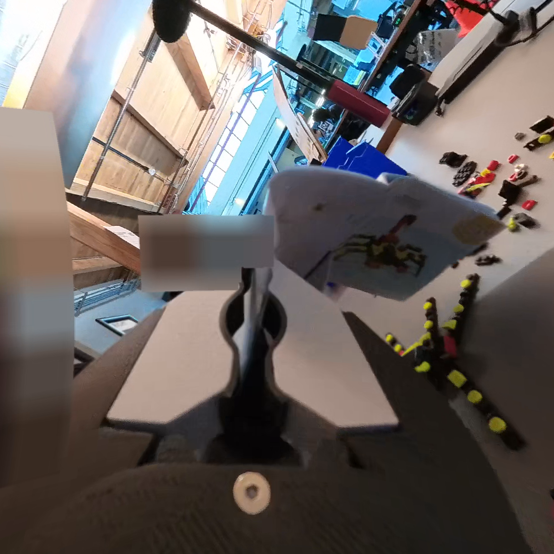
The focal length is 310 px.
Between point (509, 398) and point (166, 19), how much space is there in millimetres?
2177

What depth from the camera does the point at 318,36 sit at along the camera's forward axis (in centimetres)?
263.1

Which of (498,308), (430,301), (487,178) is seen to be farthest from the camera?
(487,178)

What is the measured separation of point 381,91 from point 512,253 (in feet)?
17.167

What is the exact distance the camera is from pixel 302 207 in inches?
6.47

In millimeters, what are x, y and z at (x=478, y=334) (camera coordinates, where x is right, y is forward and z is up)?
(148, 244, -43)

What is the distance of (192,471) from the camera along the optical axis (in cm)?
5.2

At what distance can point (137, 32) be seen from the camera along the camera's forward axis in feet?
7.422

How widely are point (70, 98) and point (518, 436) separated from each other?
289.2 centimetres

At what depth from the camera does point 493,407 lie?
0.199 m

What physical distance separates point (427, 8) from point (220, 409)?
2.813m

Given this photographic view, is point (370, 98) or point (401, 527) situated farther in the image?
point (370, 98)

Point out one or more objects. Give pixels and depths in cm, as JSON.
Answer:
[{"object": "instruction booklet", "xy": [376, 241], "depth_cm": 22.1}]

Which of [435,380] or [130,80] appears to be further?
[130,80]

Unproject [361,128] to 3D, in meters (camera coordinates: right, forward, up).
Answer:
(1.241, 4.828, 2.246)

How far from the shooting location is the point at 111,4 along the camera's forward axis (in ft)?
6.869

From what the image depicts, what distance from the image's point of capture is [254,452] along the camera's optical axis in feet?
0.516

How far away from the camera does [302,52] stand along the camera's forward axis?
4.885 metres
